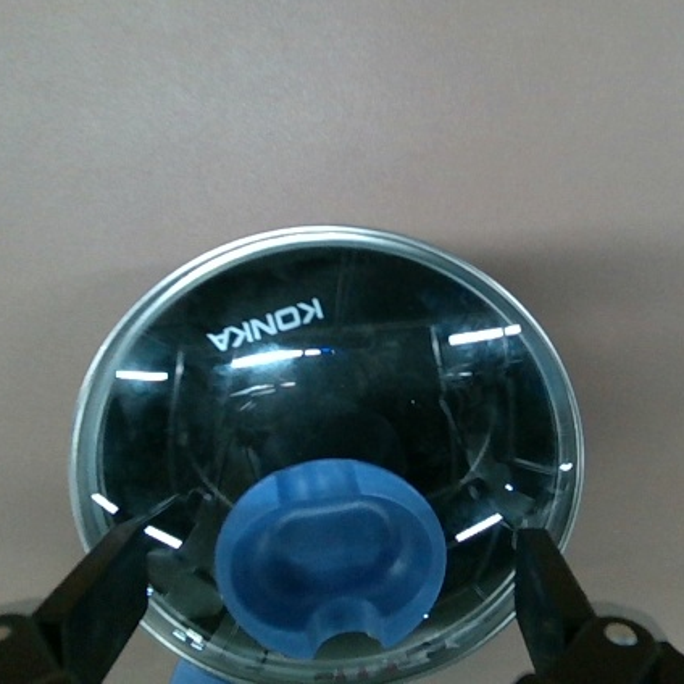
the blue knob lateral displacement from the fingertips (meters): left by 0.002
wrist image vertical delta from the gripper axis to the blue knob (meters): down by 0.005
